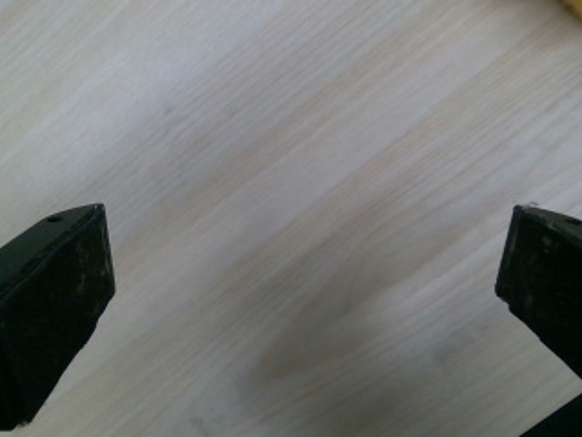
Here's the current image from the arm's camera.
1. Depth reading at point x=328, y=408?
13.9 cm
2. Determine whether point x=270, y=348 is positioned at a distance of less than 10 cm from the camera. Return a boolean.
false
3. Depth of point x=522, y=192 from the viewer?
13.4 cm
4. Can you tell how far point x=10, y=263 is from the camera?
6.4 cm
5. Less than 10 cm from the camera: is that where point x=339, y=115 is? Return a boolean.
false
